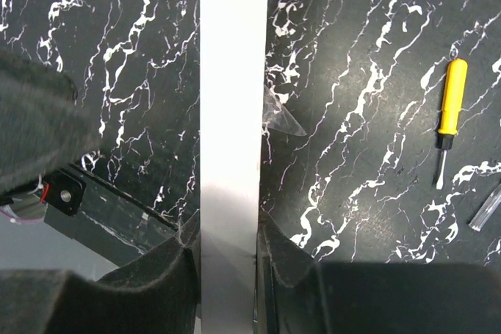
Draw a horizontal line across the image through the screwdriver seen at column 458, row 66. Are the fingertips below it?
yes
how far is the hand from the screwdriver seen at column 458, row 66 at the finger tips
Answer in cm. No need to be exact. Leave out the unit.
34
